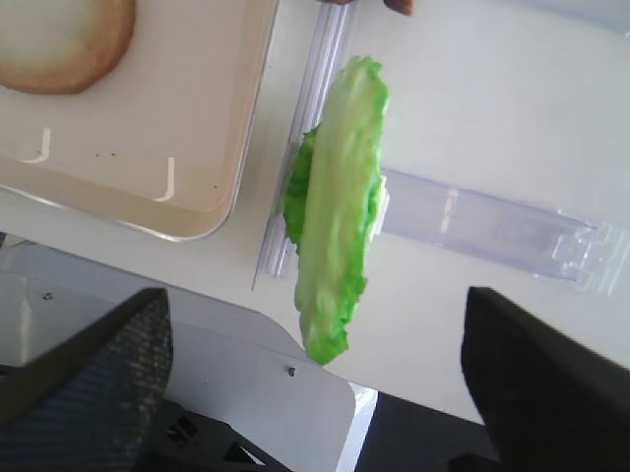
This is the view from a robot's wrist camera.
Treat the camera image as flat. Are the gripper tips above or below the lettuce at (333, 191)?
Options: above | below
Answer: below
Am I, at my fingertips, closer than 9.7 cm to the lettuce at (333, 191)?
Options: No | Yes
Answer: Yes
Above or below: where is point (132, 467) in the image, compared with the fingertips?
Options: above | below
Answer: below
